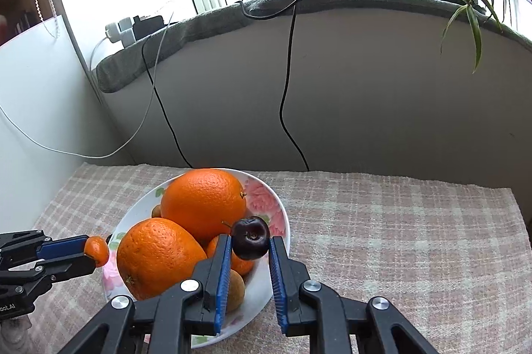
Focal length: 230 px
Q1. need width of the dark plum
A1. 20 mm

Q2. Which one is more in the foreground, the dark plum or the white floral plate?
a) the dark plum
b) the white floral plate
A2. a) the dark plum

